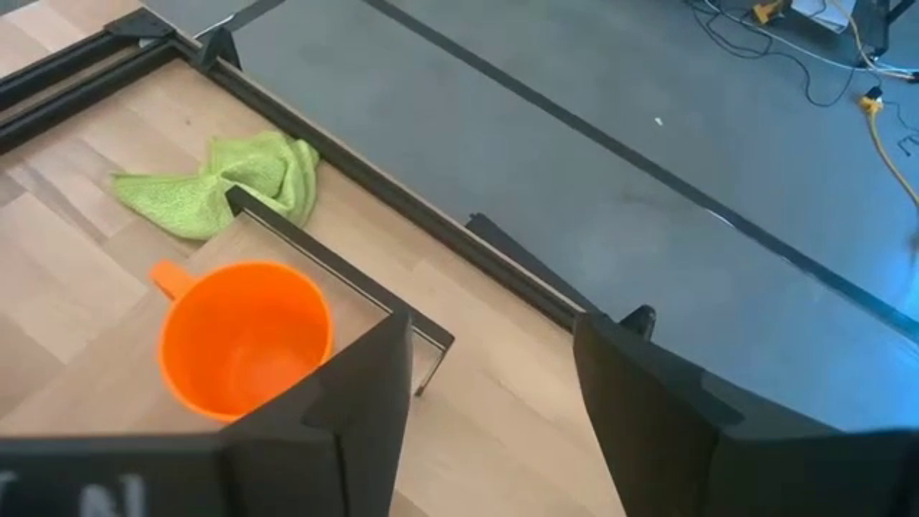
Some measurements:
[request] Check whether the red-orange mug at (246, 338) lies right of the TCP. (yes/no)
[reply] no
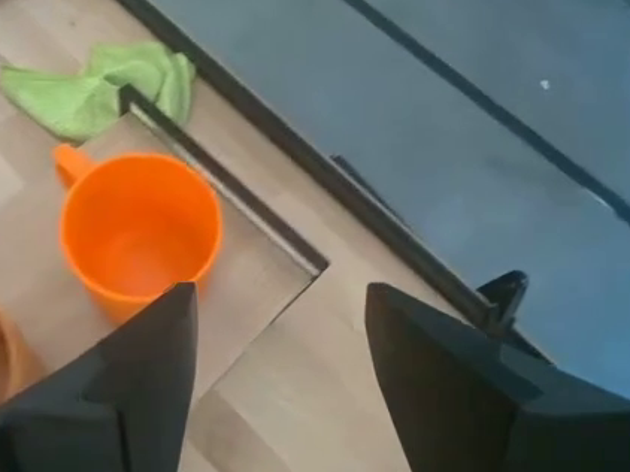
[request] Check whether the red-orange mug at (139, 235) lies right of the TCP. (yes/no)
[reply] no
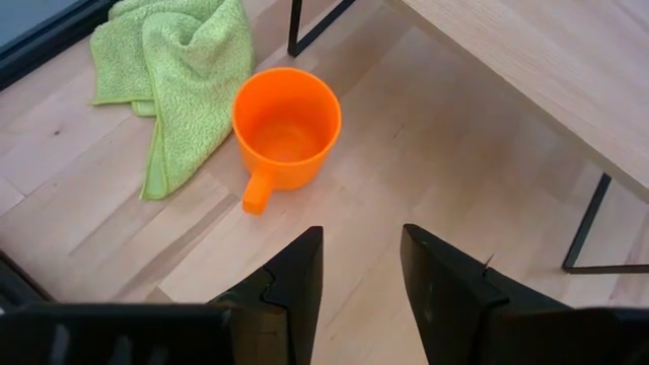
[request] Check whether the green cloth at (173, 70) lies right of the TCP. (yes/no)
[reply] no
